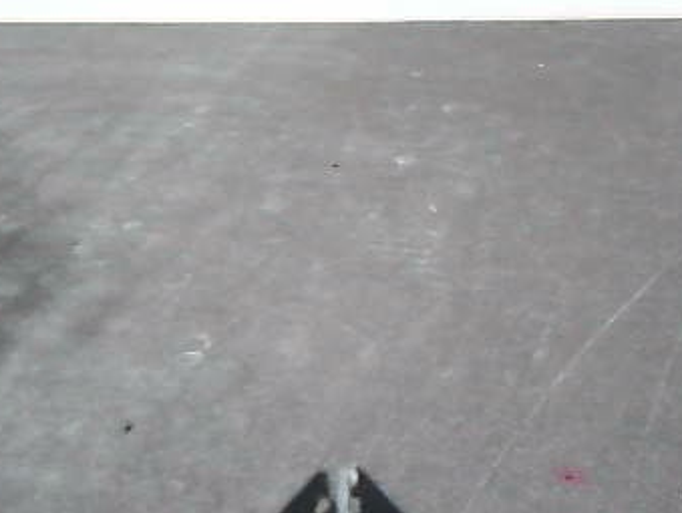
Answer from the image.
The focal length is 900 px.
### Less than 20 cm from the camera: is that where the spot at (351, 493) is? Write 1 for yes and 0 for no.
1

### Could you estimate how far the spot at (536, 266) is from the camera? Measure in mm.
The spot at (536, 266) sits about 409 mm away.

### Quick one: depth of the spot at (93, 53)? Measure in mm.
About 738 mm.

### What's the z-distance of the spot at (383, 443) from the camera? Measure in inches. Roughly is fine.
12 in from the camera.

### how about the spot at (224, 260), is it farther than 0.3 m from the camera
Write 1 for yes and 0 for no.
1

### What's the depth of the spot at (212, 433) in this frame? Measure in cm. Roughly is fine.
32 cm.

